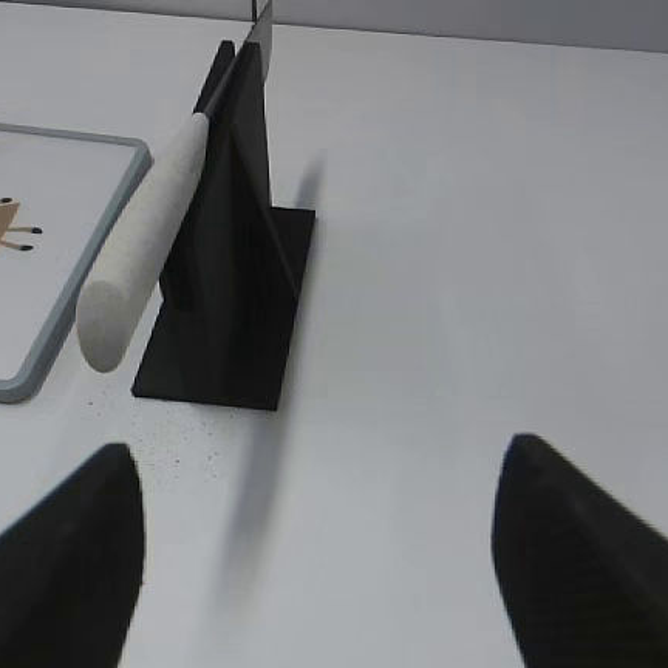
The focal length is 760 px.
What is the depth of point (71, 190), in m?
0.50
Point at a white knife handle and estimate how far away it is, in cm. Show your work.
Location: (122, 277)
Edge pixels: (115, 226), (169, 251)
Size in the image = √((169 − 115)² + (251 − 226)²) = 60 px
True size ≈ 2.1 cm
Depth = focal length × true size / size in the image = 760 × 2.1 / 60 = 26.6 cm
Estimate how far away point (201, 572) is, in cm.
34.7
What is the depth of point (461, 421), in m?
0.40
